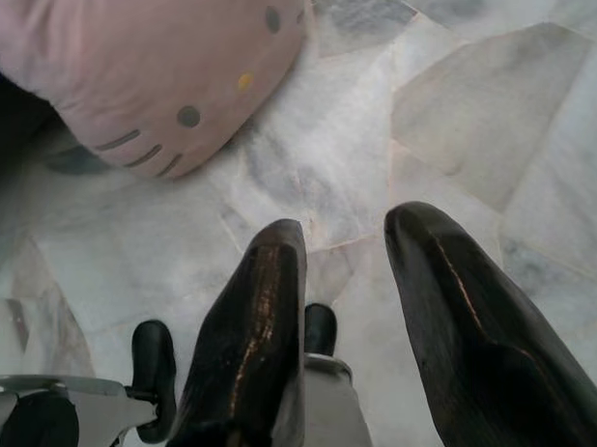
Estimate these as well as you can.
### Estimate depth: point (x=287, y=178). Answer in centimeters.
I'd estimate 68.2 cm.

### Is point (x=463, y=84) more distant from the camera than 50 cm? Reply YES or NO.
YES

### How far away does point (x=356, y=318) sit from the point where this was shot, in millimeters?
Point (x=356, y=318) sits about 643 mm away.

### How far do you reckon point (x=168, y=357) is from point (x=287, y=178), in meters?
0.365 m or so.

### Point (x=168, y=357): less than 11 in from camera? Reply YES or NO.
NO

